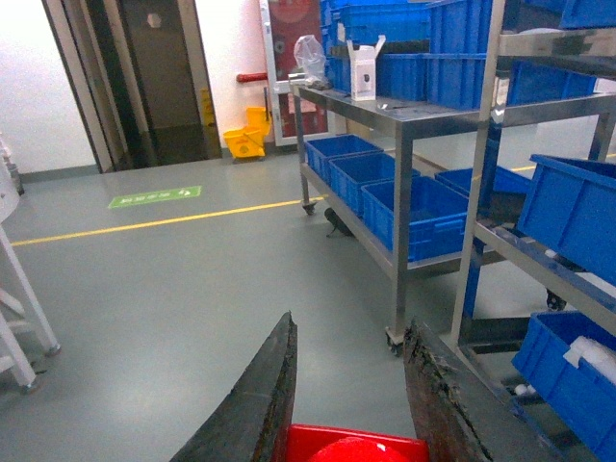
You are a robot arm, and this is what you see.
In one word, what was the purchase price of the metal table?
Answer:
Unknown
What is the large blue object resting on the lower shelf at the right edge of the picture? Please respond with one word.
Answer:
Bin
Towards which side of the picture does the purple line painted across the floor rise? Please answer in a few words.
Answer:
The line is yellow, not purple; it rises towards the right.
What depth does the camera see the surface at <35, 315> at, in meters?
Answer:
1.55 m.
